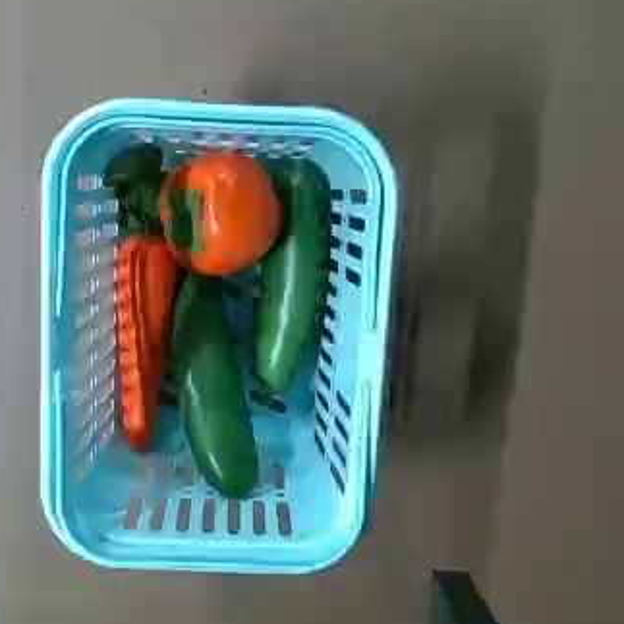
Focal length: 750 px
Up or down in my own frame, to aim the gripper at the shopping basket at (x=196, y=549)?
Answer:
It's down in the gripper's frame.
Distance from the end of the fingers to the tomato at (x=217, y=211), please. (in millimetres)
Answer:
That's about 354 millimetres.
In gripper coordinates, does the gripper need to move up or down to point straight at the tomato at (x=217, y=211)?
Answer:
Go up.
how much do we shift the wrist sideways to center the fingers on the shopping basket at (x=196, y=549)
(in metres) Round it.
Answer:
0.03 metres to the left.
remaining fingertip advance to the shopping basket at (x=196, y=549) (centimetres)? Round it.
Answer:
Something like 28 centimetres.
